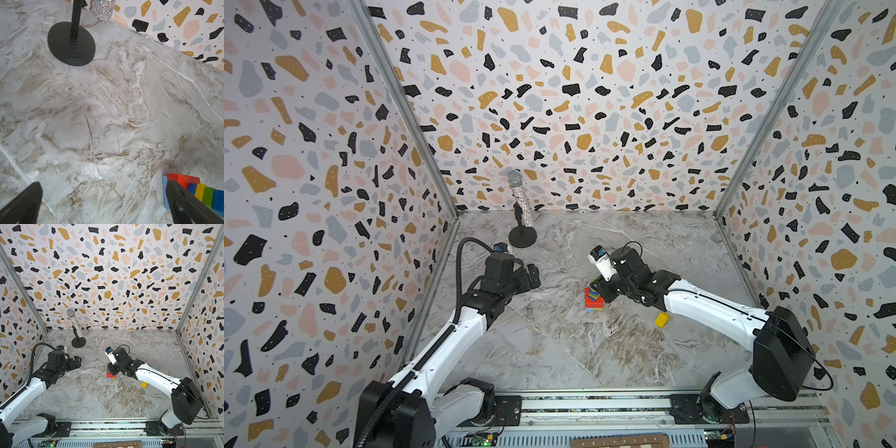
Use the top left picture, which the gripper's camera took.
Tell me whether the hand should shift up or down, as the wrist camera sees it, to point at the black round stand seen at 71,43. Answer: Up
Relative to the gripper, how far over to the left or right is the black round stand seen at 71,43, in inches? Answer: Left 3.0 in
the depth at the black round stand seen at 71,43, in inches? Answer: 11.7 in
